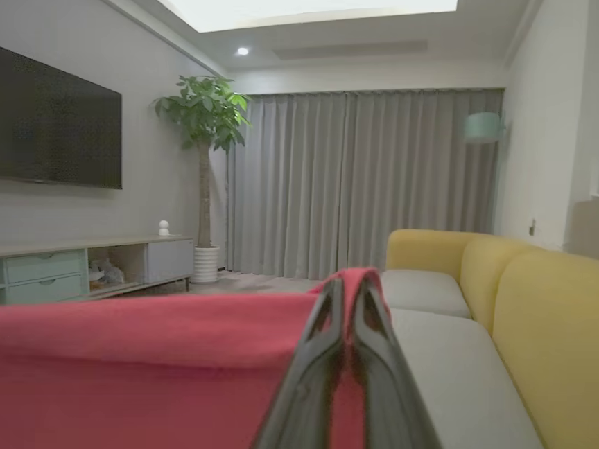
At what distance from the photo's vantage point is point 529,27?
8.005 ft

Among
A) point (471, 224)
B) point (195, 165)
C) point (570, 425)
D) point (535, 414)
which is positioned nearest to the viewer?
point (570, 425)

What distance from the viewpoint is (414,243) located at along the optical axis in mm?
2667

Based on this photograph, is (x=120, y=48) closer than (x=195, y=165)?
Yes

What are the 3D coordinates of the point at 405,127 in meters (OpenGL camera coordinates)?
(1.088, 0.994, -3.511)

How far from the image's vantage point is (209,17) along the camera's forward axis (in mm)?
3204

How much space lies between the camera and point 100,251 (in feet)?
8.93

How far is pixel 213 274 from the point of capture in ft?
11.54

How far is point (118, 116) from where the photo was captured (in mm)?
2779

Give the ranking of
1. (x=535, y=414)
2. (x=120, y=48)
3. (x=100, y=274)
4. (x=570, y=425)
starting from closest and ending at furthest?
(x=570, y=425), (x=535, y=414), (x=100, y=274), (x=120, y=48)

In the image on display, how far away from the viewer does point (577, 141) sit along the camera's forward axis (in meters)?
1.40

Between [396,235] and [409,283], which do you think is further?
[396,235]

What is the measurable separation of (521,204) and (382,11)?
72.02 inches

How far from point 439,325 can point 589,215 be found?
759 millimetres

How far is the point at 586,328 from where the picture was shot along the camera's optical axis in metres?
0.56

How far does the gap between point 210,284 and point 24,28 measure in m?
2.20

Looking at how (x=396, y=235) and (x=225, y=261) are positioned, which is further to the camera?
(x=225, y=261)

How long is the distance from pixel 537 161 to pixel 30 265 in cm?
291.8

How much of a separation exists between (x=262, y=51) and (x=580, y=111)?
3.11 meters

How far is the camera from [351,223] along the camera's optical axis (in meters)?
3.69

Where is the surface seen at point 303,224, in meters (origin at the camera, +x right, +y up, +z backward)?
(0.049, 0.001, -3.882)

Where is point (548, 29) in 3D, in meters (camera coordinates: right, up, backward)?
(1.496, 1.191, -1.964)

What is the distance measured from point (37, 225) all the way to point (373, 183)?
2776 mm
